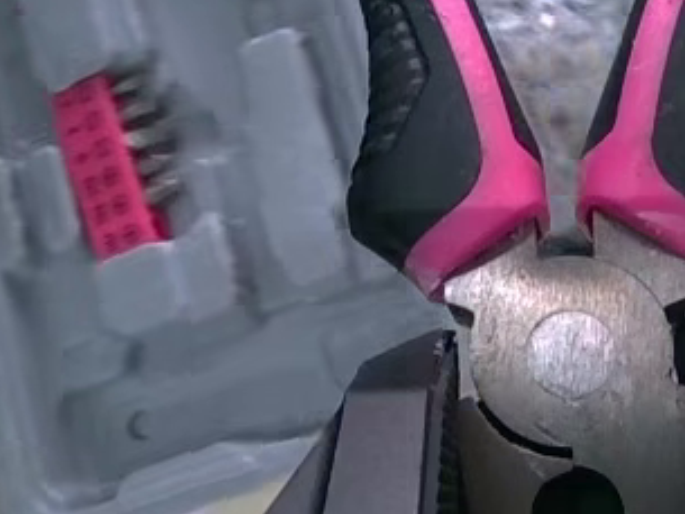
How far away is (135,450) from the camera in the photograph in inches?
8.80

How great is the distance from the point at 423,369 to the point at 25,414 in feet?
0.56

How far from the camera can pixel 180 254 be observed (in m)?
0.22

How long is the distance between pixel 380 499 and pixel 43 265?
0.18 meters

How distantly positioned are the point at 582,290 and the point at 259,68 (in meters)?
0.15

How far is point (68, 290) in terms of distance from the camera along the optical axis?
23.2cm

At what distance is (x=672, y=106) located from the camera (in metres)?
0.08

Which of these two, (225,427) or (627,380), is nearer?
(627,380)

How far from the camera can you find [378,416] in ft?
0.25

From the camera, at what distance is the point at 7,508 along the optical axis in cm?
22.0

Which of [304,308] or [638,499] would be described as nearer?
[638,499]

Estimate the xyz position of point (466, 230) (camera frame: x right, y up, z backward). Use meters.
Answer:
(0.012, 0.003, -0.086)

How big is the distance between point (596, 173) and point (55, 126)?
0.614 feet

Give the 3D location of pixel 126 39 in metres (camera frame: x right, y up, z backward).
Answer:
(-0.053, 0.055, -0.233)

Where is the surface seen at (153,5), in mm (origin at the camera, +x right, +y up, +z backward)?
(-48, 66, -241)

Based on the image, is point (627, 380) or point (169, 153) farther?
point (169, 153)

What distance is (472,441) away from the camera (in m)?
0.08

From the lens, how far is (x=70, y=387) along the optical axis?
0.23 m

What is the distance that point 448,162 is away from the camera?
0.287ft

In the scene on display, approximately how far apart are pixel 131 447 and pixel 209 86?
92 mm

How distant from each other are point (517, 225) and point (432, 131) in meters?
0.01
